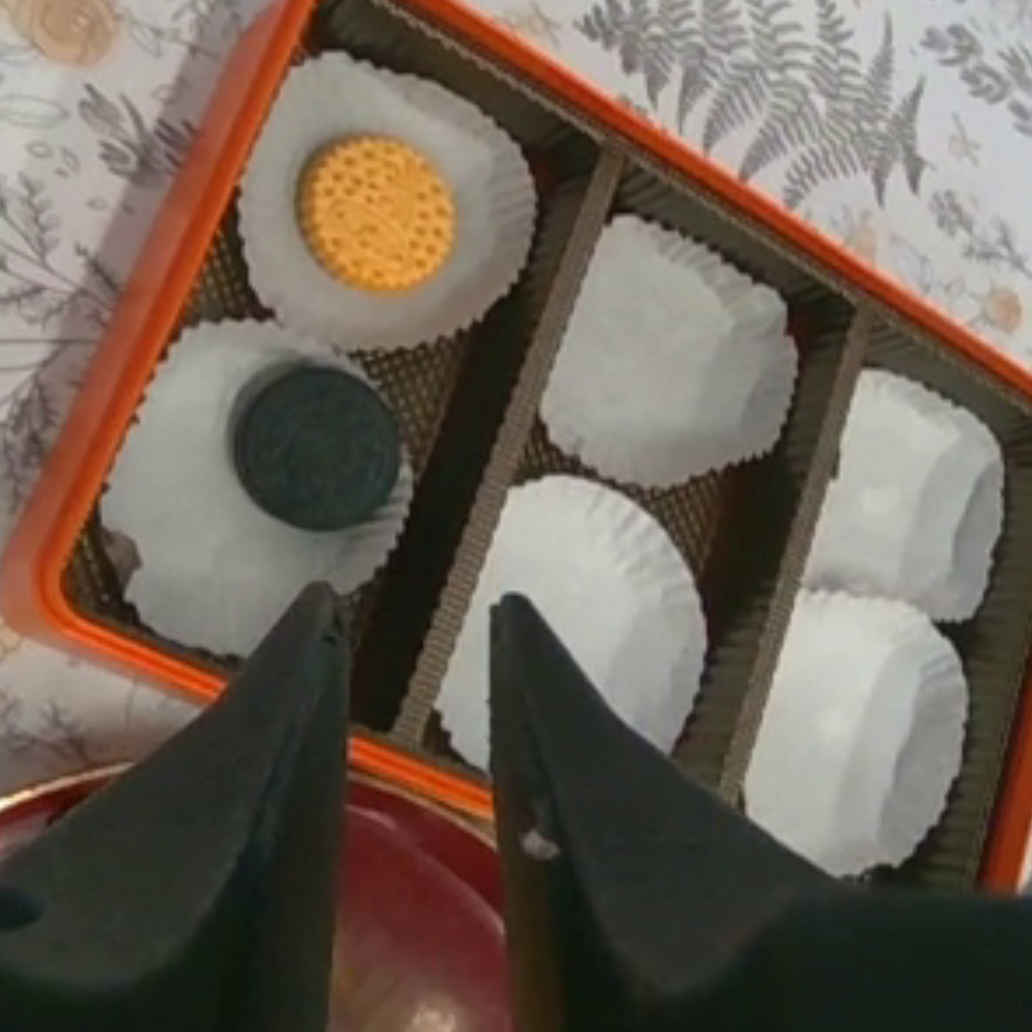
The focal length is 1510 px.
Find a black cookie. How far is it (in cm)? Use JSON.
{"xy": [320, 460], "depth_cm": 42.3}
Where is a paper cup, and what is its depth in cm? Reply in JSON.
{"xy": [669, 390], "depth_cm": 48.2}
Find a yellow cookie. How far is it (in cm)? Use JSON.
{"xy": [369, 201], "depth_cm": 44.4}
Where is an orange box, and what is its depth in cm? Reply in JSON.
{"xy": [369, 8], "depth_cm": 42.8}
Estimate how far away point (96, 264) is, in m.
0.421
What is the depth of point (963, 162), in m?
0.586
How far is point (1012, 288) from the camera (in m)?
0.589
